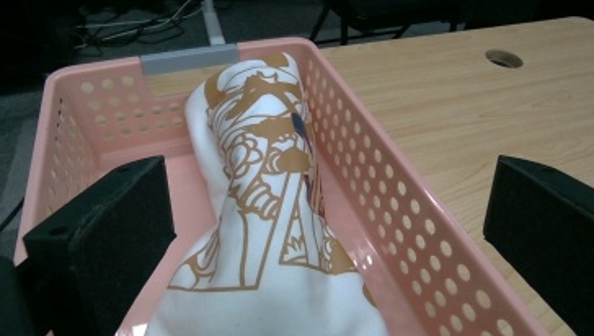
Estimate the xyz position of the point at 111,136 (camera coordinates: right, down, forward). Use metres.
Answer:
(-0.162, -0.028, 0.310)

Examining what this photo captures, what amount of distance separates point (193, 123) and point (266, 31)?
1677 millimetres

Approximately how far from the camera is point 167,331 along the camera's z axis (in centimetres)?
18.8

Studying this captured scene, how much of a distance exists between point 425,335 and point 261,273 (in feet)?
0.402

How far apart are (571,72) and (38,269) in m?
0.599

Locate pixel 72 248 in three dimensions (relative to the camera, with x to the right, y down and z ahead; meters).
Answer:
(-0.038, 0.014, 0.060)

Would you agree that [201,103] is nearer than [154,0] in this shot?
Yes

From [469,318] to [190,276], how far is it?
0.155 metres

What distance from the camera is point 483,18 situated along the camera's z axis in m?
1.222

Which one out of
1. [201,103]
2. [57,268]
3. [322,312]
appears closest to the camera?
[57,268]

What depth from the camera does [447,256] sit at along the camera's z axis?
0.191 meters

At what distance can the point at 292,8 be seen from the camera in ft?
6.716

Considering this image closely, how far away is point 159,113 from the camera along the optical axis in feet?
1.029

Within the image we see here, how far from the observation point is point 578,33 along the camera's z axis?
554 mm

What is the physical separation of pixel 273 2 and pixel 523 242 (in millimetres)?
2257

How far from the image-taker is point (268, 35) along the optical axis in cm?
180.7

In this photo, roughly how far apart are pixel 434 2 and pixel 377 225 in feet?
3.634

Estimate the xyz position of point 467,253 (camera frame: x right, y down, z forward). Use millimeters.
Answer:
(86, 43, 177)

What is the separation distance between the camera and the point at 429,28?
5.766 ft

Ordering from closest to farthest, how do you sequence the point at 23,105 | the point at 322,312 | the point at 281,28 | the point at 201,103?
the point at 322,312 < the point at 201,103 < the point at 23,105 < the point at 281,28

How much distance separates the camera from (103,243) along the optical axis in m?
0.068

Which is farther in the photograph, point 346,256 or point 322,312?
point 346,256

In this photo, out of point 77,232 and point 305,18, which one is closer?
point 77,232
